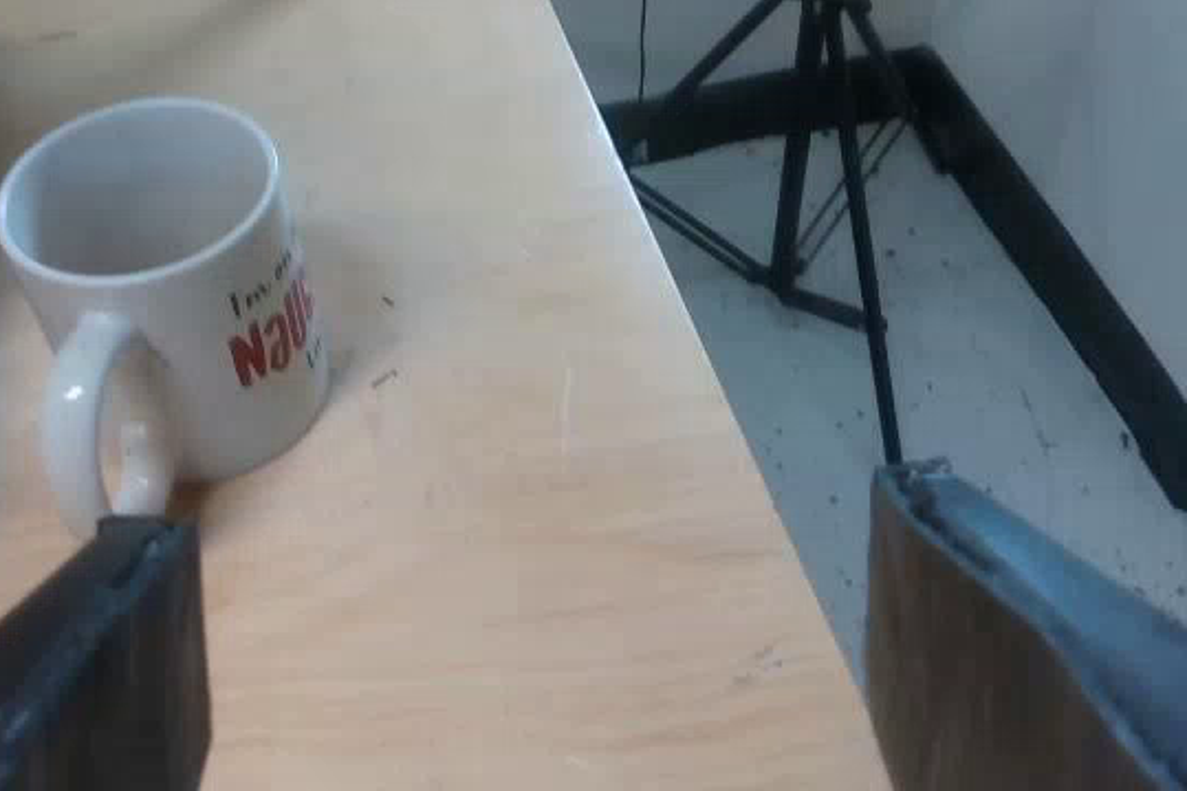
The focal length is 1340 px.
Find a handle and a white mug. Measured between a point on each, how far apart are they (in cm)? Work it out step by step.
Handle: at (102, 338), depth ≈ 36.2 cm
White mug: at (146, 234), depth ≈ 44.3 cm
Difference across the image ≈ 3.2 cm
Depth difference = 44.3 − 36.2 = 8.1 cm
Total distance = √(difference across the image² + depth difference²) = √(3.2² + 8.1²) = 8.7 cm
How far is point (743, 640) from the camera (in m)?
0.379
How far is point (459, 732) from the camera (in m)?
0.365
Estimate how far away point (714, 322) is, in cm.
143.8
